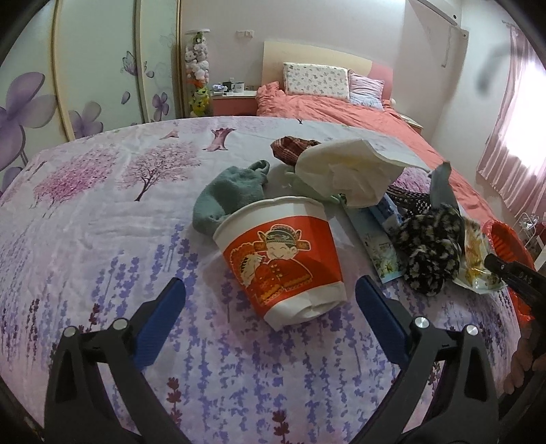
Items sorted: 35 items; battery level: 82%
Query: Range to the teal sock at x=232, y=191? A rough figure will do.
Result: Roughly 19 centimetres.
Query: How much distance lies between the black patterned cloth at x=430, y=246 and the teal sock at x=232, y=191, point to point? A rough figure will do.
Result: Roughly 18 centimetres.
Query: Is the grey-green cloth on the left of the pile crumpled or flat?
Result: Crumpled
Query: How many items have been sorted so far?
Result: 35 items
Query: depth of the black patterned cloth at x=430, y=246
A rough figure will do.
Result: Roughly 14 centimetres.
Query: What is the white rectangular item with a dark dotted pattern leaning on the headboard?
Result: A pillow
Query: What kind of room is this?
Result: A bedroom
